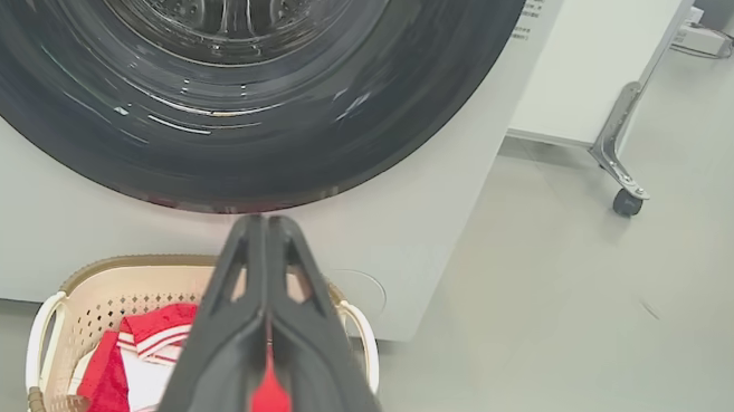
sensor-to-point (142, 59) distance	18.4 in.
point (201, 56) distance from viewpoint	19.1 in.
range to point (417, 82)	18.6 in.
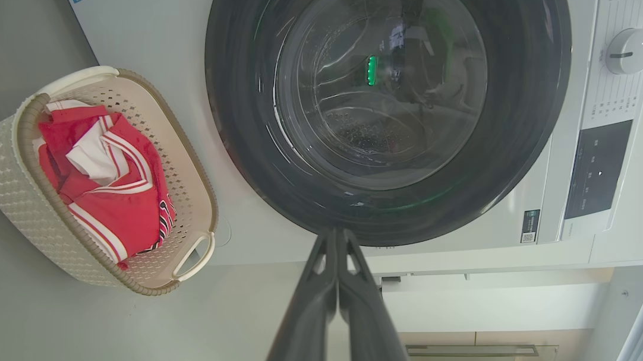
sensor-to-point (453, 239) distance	20.5 in.
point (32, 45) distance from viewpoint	15.9 in.
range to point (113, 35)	17.9 in.
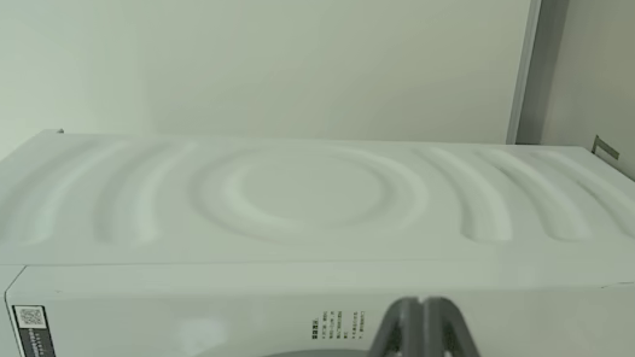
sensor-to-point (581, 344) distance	19.6 in.
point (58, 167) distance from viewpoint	29.2 in.
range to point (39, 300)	19.5 in.
